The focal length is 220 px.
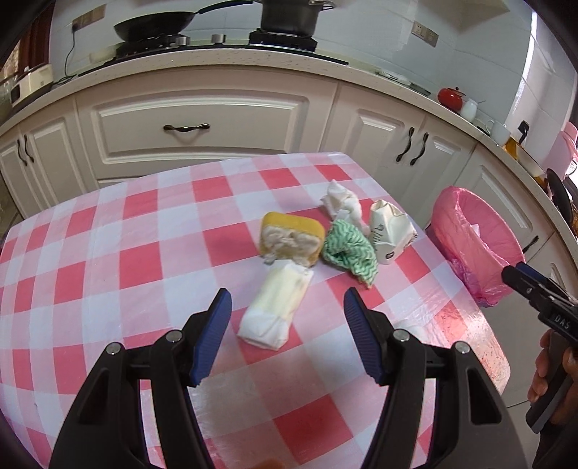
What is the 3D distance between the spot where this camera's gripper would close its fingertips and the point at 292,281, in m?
0.081

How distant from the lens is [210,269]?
0.766ft

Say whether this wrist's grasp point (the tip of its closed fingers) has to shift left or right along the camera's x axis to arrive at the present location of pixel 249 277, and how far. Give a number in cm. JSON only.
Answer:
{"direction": "left", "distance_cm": 4.1}

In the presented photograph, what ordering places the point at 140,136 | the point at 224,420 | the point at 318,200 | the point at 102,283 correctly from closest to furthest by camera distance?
the point at 224,420
the point at 102,283
the point at 318,200
the point at 140,136

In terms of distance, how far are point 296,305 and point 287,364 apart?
0.192ft

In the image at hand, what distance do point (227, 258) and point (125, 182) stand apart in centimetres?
24.8

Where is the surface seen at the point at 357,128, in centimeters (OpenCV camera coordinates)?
(19.4, -30.2, 54.6)

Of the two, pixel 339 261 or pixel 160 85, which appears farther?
pixel 160 85

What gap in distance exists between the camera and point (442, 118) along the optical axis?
0.477 metres

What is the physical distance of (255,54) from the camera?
35.1 centimetres

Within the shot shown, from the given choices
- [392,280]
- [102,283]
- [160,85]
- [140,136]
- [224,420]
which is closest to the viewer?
[224,420]

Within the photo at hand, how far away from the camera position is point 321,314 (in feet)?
0.725

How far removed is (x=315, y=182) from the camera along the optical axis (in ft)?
1.244

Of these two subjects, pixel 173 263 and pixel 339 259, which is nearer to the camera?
pixel 173 263

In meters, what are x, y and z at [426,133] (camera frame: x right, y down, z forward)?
(0.437, -0.330, 0.549)

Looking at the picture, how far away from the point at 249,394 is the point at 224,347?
0.050 m

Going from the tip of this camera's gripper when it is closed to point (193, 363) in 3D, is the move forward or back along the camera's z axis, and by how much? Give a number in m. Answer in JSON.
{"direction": "back", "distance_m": 0.065}

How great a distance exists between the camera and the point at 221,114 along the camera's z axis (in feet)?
1.564

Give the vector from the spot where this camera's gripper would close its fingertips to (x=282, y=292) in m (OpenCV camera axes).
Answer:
(-0.005, 0.016, 0.071)

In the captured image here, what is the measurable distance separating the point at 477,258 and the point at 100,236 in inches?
22.03

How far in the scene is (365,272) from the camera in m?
0.254

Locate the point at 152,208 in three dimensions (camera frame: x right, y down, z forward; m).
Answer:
(-0.195, -0.042, 0.276)

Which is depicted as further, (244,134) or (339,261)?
(244,134)

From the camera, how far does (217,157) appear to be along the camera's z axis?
1.874ft

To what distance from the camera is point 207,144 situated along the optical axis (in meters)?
0.535

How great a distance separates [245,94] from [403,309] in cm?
53.9

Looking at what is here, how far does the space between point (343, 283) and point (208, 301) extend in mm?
151
